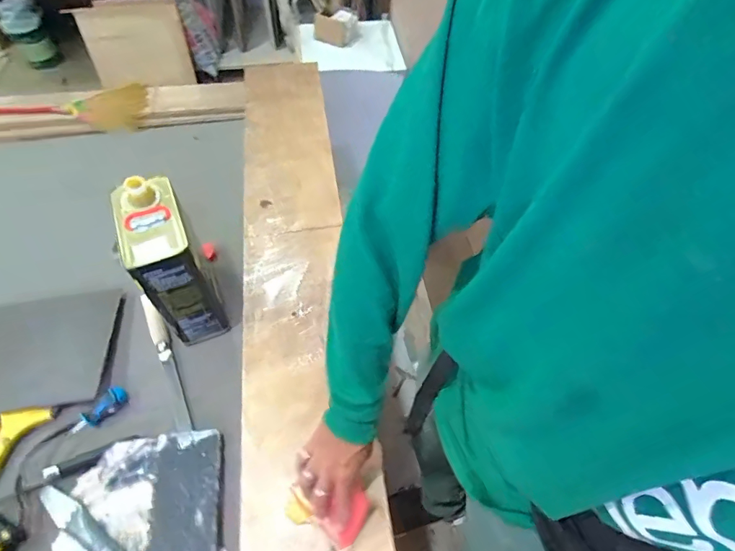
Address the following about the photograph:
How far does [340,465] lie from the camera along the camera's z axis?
0.55 meters

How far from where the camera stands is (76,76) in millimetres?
2170

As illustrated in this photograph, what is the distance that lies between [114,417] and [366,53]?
4.888 feet

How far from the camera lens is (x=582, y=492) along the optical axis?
0.29 metres

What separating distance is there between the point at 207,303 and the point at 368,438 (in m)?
0.34

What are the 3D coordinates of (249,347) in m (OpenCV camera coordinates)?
(-0.198, 0.121, 0.732)

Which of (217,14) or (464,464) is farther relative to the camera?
(217,14)

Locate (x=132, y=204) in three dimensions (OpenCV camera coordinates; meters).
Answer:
(-0.344, -0.104, 0.635)

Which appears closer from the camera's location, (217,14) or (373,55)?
(373,55)

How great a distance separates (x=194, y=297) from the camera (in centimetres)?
68.2

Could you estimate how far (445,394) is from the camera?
1.676 feet

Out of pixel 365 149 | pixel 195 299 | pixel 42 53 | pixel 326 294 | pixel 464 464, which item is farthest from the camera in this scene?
pixel 42 53

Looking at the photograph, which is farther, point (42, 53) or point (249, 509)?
point (42, 53)

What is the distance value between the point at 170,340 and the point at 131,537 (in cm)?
29.8

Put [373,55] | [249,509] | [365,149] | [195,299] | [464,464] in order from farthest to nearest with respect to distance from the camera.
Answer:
[373,55], [365,149], [195,299], [249,509], [464,464]

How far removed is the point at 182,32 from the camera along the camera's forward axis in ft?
6.23

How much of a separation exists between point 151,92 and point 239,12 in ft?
2.92

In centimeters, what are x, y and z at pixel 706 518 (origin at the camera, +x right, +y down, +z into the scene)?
(17.6, 12.7, 22.5)

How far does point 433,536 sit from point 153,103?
1939 mm

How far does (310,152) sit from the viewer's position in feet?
3.40

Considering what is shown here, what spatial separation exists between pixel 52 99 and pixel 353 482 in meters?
2.00

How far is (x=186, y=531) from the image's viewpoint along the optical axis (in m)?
0.60

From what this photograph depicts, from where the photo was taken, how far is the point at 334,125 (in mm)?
1445
